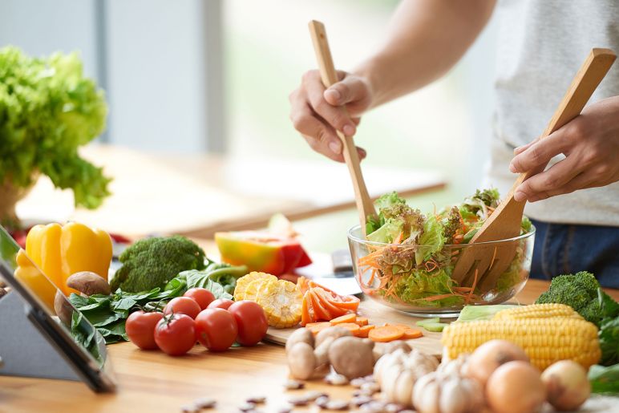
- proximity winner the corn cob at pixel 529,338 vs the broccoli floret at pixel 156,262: corn cob
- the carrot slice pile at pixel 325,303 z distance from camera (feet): 5
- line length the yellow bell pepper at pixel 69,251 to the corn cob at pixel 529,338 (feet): 2
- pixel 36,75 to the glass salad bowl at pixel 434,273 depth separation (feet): 2
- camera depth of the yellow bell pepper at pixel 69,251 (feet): 6
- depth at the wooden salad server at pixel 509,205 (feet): 5
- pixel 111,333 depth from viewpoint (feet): 5
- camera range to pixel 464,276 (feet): 5
